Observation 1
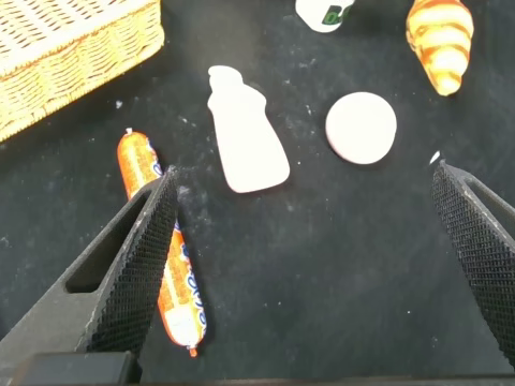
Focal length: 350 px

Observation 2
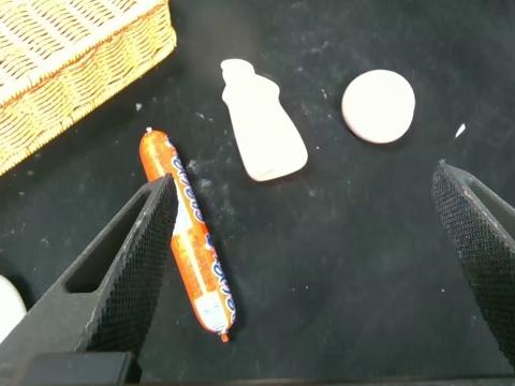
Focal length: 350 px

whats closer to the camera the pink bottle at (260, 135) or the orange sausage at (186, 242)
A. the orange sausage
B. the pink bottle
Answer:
A
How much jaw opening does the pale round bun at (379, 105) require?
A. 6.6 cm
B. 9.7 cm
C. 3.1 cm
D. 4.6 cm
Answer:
A
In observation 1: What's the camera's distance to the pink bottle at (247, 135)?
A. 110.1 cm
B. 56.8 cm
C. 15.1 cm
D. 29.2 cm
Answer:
D
